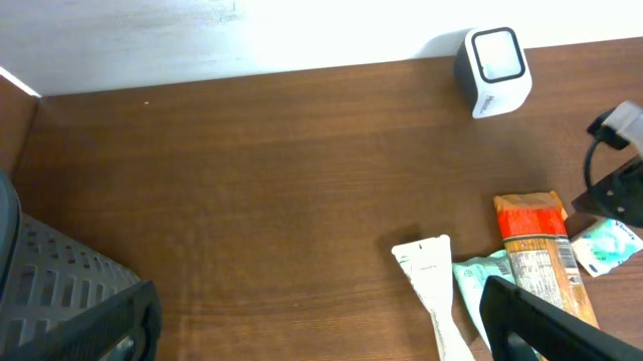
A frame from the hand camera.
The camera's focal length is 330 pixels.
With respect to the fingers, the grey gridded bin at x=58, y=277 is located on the left.
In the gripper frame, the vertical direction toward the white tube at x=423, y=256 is down.
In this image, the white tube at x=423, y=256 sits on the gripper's right.
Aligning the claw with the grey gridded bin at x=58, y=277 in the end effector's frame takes 0.224 metres to the left and 0.122 metres down.
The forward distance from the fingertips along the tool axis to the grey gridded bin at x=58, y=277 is 0.138 metres.
